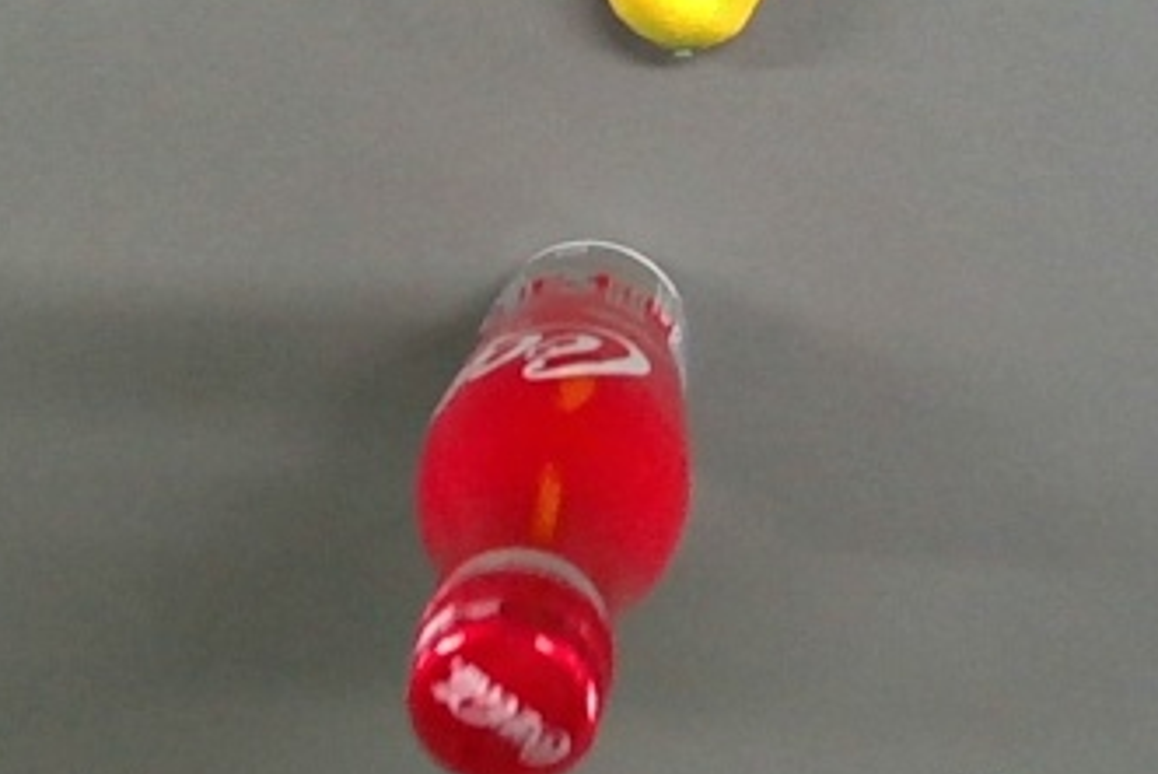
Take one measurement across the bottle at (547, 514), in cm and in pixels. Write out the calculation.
Physical size ≈ 4.7 cm
Edge pixels: (416, 508), (685, 521)
Apparent size = √((685 - 416)² + (521 - 508)²) = 269 px
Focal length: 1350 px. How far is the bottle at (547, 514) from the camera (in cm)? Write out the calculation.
Distance = focal length · physical size / apparent size = 1350 · 4.7 / 269 = 23.6 cm
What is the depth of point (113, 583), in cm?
38.2
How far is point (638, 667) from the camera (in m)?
0.39
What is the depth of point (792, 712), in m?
0.39
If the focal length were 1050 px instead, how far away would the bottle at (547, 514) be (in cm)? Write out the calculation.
Distance = focal length · physical size / apparent size = 1050 · 4.7 / 269 = 18.3 cm
